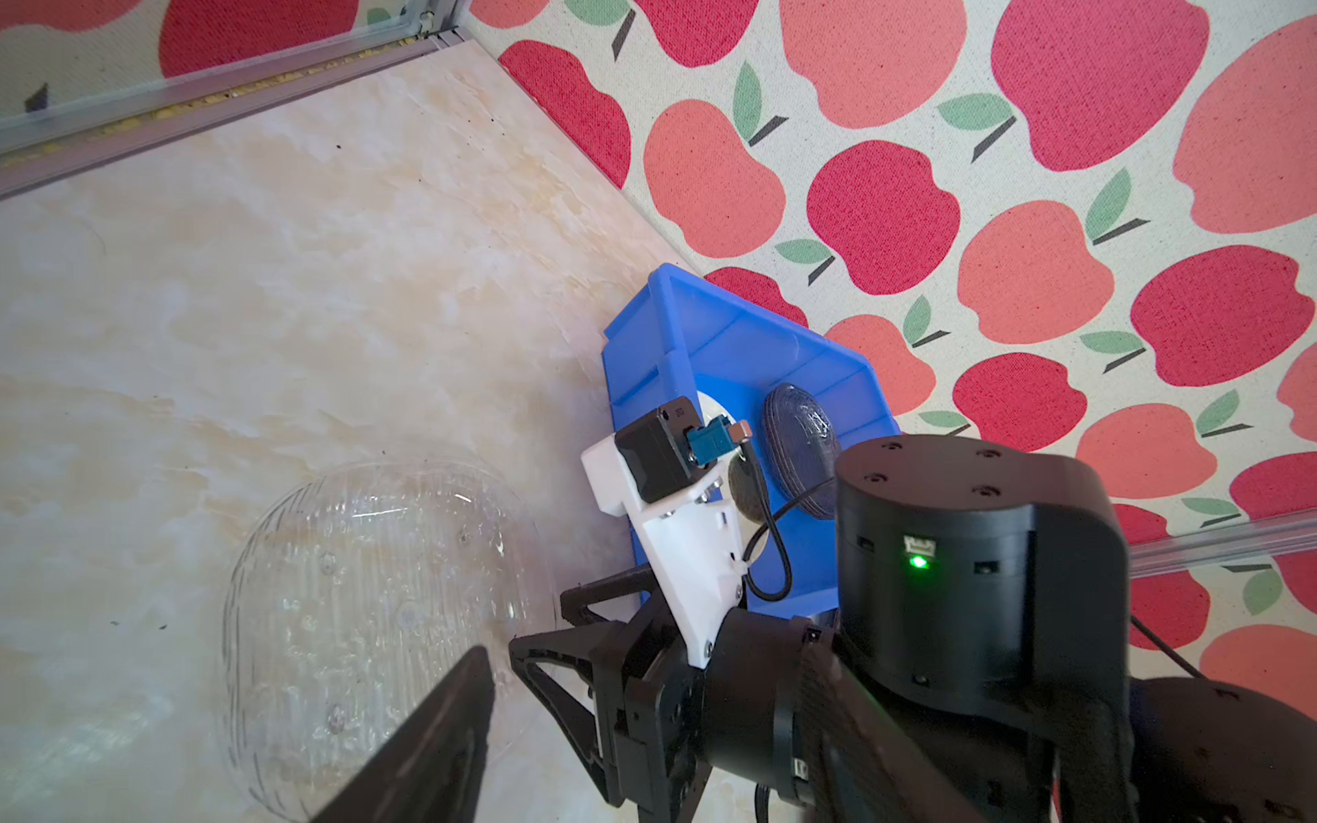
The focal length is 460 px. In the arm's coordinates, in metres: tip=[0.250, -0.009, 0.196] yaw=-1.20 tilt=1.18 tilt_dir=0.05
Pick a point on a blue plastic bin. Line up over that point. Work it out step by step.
Blue plastic bin: pixel (702, 338)
Going straight down, the gripper lands at: (393, 713)
Offset right in the picture ≈ 0.173 m
Offset up in the picture ≈ 0.276 m
Picture right, in the arm's axes = (cos(yaw), sin(yaw)) = (cos(-1.20), sin(-1.20)) = (0.362, -0.932)
Picture up, in the arm's axes = (-sin(yaw), cos(yaw)) = (0.932, 0.362)
Move = offset right × picture right + offset up × picture up = 0.173 × (0.362, -0.932) + 0.276 × (0.932, 0.362) = (0.320, -0.061) m
Target = tip + move = (0.250, -0.009) + (0.320, -0.061) = (0.570, -0.070) m
Distance to move = √(0.320² + (-0.061)²) = 0.326 m
Lined up before moving (within 0.02 m)? 0.326 ≥ 0.02, so no
